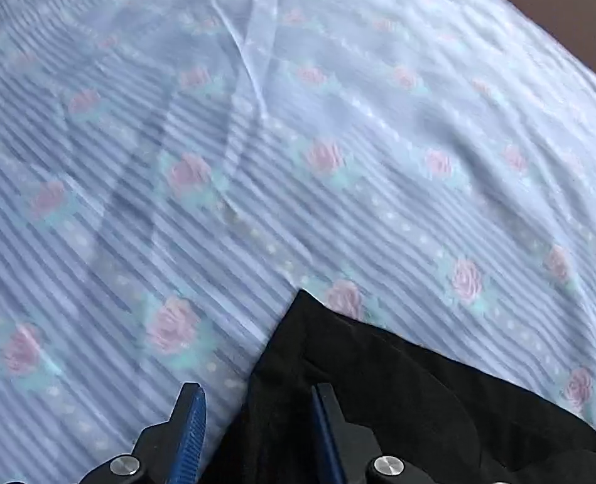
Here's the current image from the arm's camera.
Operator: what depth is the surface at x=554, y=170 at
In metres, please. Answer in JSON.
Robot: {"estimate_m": 0.220}
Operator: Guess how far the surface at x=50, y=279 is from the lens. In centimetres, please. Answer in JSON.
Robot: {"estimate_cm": 13.5}
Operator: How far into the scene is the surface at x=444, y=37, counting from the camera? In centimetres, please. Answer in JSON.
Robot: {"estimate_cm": 27.5}
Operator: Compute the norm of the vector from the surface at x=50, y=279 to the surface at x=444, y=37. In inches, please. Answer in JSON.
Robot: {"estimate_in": 12.8}
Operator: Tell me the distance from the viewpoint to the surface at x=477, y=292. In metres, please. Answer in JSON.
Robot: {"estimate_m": 0.164}
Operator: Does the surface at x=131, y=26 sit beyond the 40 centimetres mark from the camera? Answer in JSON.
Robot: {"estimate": false}
